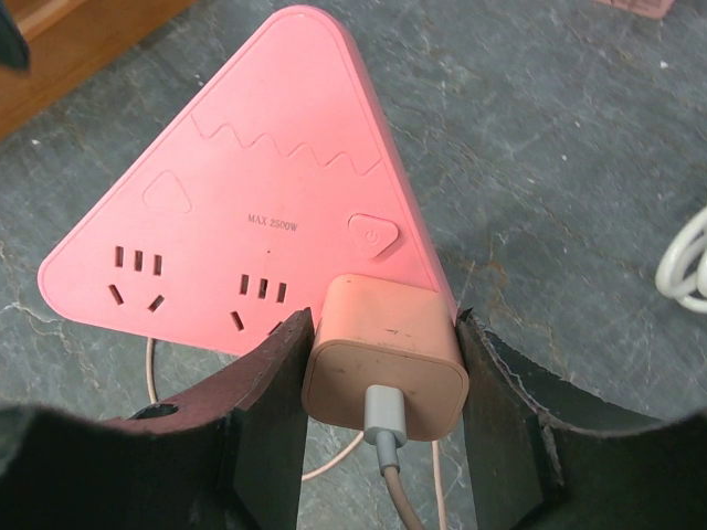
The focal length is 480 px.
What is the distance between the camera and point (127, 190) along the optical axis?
6.03 inches

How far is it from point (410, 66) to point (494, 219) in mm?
127

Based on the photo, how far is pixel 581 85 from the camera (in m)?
0.31

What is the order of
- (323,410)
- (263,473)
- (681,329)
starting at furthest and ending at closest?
1. (681,329)
2. (323,410)
3. (263,473)

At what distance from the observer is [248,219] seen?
0.15m

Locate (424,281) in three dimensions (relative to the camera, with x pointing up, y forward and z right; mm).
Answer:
(-5, 155, 24)

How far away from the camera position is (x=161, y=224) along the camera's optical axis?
0.16 m

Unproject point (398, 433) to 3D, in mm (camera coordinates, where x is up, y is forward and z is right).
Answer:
(-40, 112, 11)

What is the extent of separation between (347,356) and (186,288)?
7.1cm

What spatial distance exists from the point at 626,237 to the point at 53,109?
42.0 centimetres

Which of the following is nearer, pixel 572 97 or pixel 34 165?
pixel 572 97

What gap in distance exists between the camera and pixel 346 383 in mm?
124

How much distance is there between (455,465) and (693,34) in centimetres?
32.6

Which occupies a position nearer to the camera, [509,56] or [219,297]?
[219,297]

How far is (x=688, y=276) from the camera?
25.7 cm

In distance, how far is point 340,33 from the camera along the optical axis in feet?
0.43

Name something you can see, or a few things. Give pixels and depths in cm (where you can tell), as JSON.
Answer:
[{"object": "table", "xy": [589, 133], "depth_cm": 30.4}, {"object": "pink socket strip", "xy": [246, 188], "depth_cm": 14.9}, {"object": "pink cable", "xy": [398, 486]}]

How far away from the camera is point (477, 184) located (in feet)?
1.01
